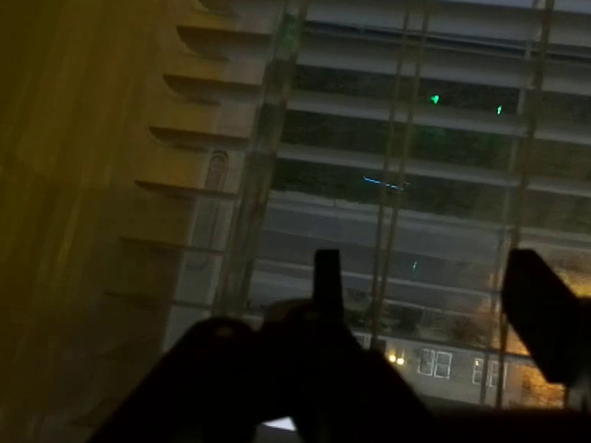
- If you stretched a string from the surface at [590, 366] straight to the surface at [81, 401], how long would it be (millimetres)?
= 149
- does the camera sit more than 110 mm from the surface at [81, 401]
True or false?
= true
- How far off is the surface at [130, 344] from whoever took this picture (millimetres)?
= 192
